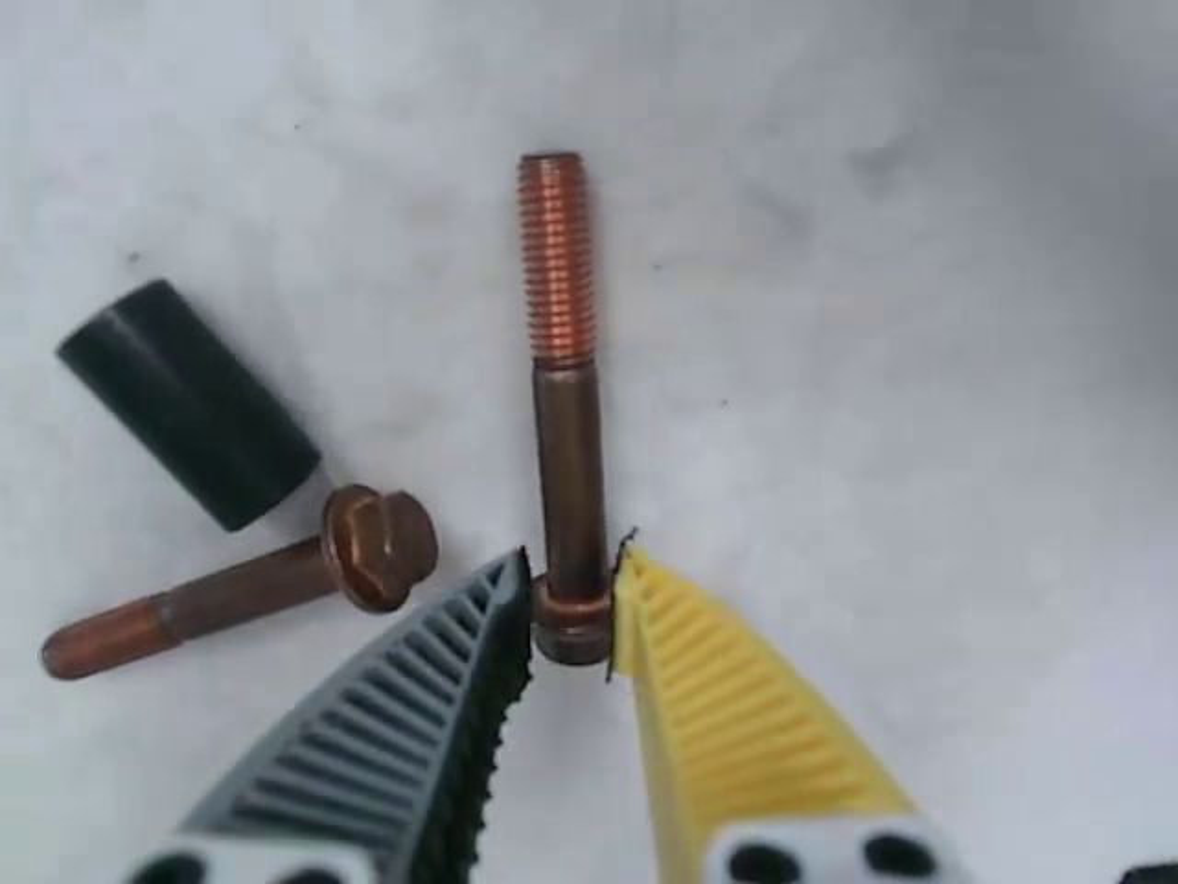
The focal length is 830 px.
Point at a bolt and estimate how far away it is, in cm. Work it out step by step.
Pixel: (562, 369)
Endpoints: (556, 153), (575, 664)
Apparent size = sqrt((575 - 556)^2 + (664 - 153)^2) = 511 px
True size: about 7.5 cm
Distance from the camera = focal length * true size / apparent size = 830 * 7.5 / 511 = 12.2 cm
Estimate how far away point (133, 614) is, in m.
0.146
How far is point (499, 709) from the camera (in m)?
0.107
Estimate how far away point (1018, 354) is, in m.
0.127
